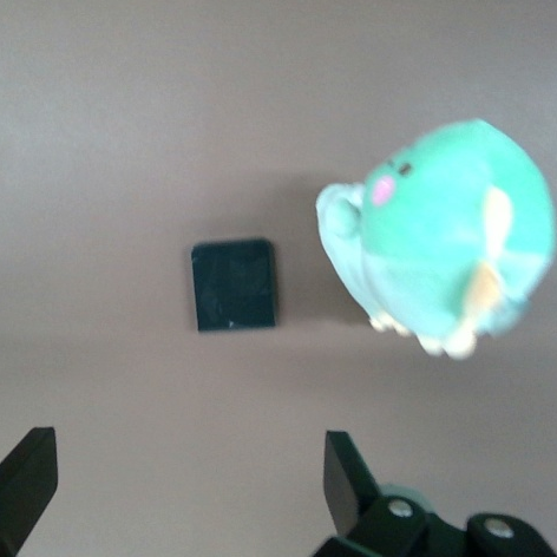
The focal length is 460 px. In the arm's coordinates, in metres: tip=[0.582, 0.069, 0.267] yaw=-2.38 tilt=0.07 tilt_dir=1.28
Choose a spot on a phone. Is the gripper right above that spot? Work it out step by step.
Phone: pixel (234, 286)
Spot straight below the gripper: (227, 298)
Error right in the image ≈ 0.007 m
Error up in the image ≈ 0.011 m
Image right, in the arm's axes = (cos(yaw), sin(yaw)) = (cos(-2.38), sin(-2.38)) = (-0.724, -0.690)
Image up, in the arm's axes = (-sin(yaw), cos(yaw)) = (0.690, -0.724)
Move = error right · image right + error up · image up = 0.007 · (-0.724, -0.690) + 0.011 · (0.690, -0.724) = (0.003, -0.013) m
New position = tip + move = (0.582, 0.069) + (0.003, -0.013) = (0.585, 0.056) m
Distance to move = √(0.003² + (-0.013)²) = 0.013 m
Lined up (within 0.02 m)? 0.013 < 0.02, so yes
